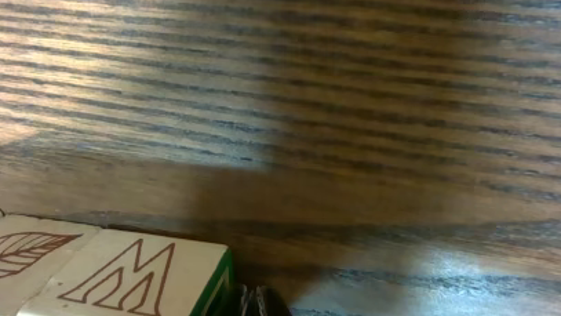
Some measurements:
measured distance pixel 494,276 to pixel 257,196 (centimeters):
4.6
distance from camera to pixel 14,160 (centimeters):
10.0
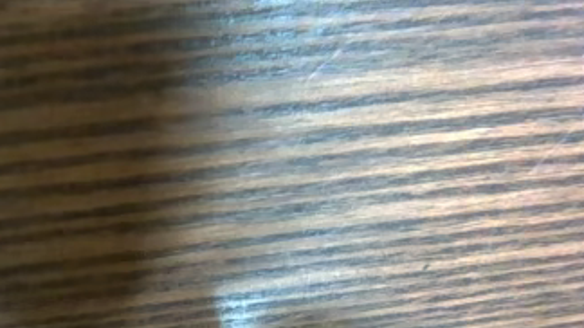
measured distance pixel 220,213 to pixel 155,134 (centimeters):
1.5
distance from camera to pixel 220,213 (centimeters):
8.4
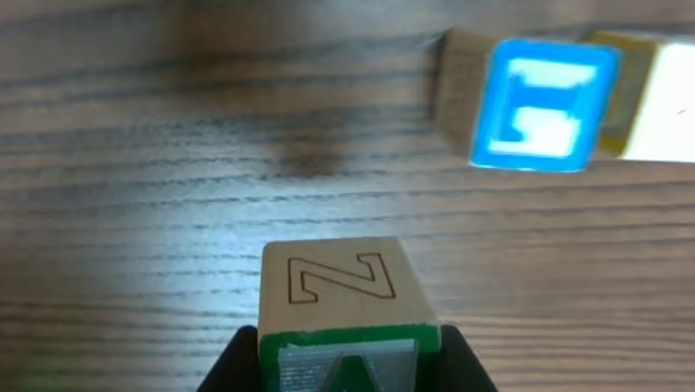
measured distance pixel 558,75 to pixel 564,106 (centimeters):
0.8
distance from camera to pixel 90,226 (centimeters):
13.7
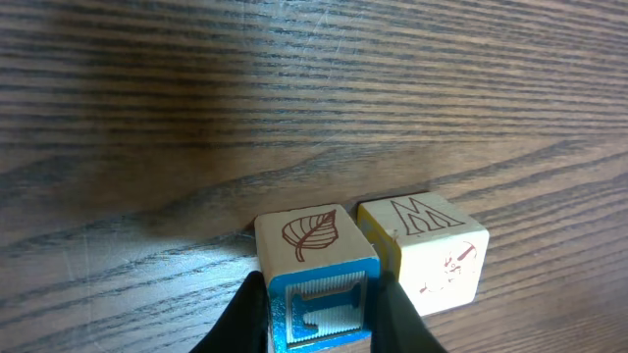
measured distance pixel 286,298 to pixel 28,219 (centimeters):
7.1
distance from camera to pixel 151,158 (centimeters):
8.6
